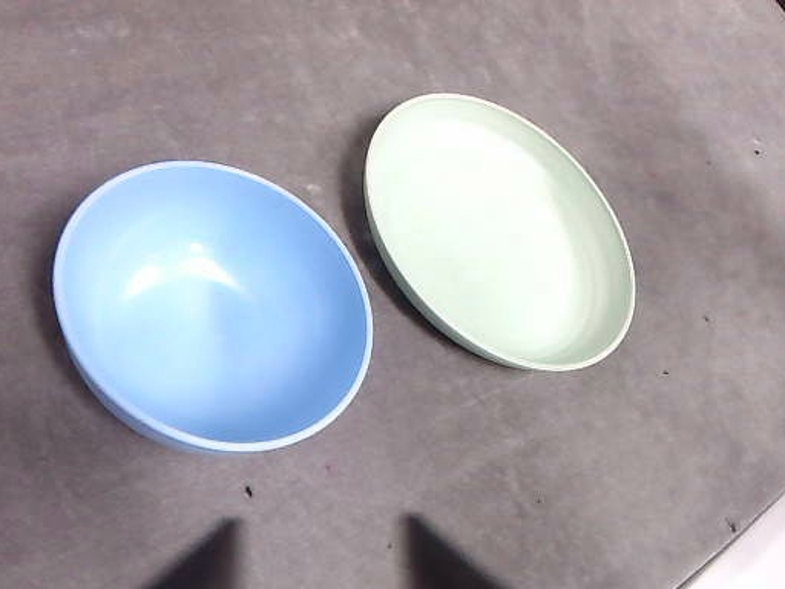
How far do I need to slide sideways to line up with the blue bowl seen at (212, 306) in centimeters?
5.6 cm left.
How far off is the blue bowl seen at (212, 306) from whoever took this picture in centimeters?
34.2 cm.
